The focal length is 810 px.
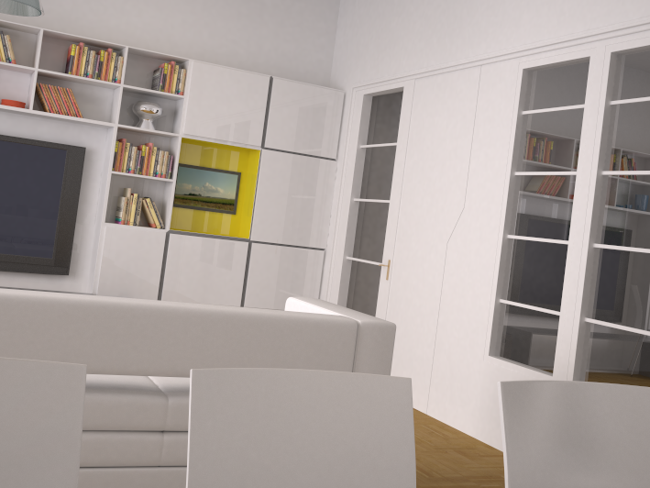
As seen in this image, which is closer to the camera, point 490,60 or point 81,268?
point 490,60

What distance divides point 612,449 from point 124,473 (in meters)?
1.79

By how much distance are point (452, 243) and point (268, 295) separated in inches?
85.7

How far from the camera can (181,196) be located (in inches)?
282

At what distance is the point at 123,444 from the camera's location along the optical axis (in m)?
2.98

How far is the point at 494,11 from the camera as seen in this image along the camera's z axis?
216 inches

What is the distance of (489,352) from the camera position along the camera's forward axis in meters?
5.20

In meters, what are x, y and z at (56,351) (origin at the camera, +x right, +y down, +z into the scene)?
(-0.93, 0.37, 2.85)

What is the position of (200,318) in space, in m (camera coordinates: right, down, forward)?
(-0.47, 0.28, 3.06)

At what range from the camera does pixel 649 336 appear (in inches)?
162

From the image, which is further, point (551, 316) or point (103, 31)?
point (103, 31)

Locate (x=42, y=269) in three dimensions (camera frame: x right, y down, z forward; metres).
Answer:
(-2.31, 0.20, 6.67)

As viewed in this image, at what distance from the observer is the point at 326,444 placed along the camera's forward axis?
63.6 inches

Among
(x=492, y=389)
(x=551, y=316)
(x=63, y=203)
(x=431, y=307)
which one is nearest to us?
(x=551, y=316)

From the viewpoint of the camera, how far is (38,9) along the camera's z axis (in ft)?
15.3

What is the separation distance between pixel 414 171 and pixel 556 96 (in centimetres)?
153

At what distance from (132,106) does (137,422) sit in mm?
4451

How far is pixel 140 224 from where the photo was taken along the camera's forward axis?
277 inches

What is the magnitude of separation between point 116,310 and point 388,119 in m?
4.96

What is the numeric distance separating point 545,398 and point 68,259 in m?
5.52

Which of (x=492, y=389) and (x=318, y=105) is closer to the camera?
(x=492, y=389)

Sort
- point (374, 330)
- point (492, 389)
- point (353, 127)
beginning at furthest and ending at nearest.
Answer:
point (353, 127)
point (492, 389)
point (374, 330)

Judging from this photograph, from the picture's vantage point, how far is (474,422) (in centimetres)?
526
